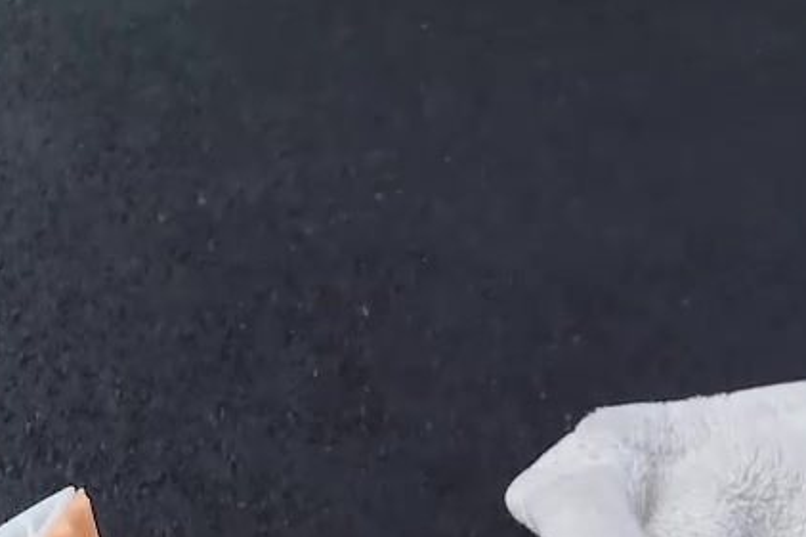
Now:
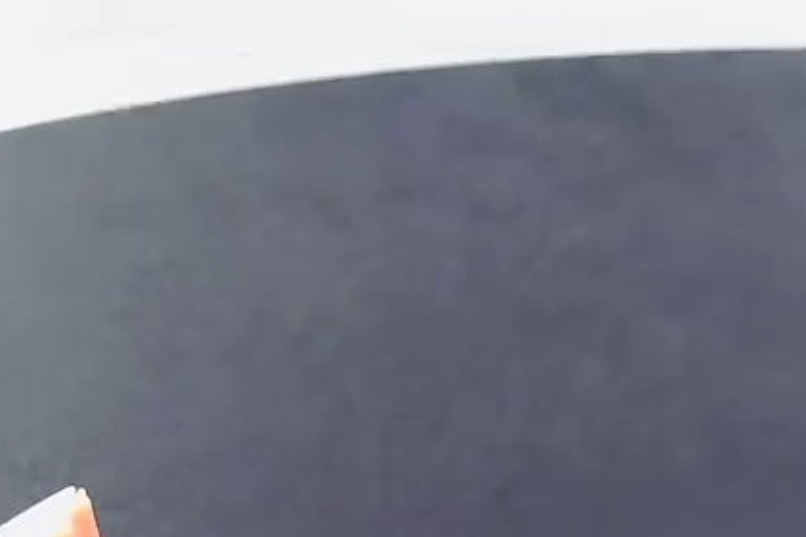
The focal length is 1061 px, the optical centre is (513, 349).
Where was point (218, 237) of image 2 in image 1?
out of view
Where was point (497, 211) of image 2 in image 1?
out of view
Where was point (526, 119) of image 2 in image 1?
out of view
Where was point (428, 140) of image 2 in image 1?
out of view
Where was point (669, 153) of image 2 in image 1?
out of view
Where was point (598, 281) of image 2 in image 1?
out of view
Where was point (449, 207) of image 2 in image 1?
out of view
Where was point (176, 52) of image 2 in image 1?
out of view
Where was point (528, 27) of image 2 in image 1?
out of view
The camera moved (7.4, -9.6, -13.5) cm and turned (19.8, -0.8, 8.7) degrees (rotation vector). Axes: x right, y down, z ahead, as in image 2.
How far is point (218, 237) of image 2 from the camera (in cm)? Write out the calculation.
Match in image 1: out of view, so can't triangulate
Depth ≈ 61.3 cm
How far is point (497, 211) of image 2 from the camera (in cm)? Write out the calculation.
Match in image 1: out of view, so can't triangulate
Depth ≈ 65.2 cm
